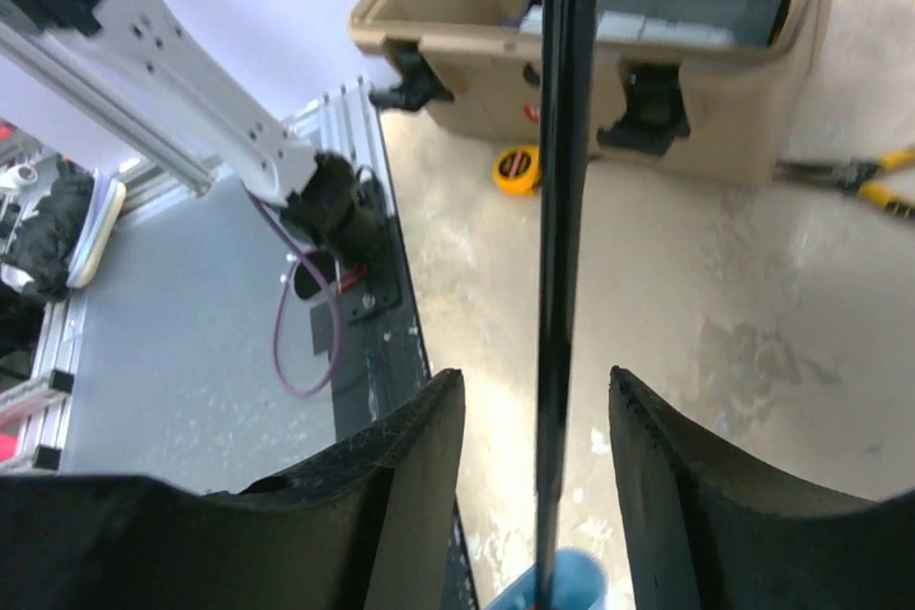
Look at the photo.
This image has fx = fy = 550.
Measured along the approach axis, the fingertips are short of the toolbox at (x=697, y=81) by 31 cm.
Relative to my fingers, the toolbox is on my right.
